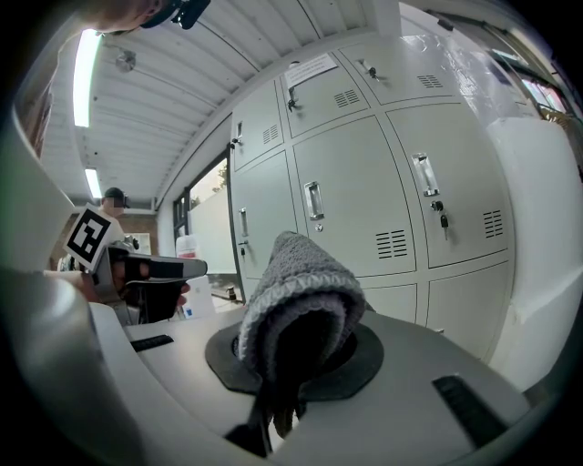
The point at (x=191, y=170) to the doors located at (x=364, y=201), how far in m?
3.079 m
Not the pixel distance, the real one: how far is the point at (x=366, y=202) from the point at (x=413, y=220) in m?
0.116 m
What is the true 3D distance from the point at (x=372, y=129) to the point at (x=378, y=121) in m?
0.034 m
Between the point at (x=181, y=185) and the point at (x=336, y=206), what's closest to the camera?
the point at (x=336, y=206)
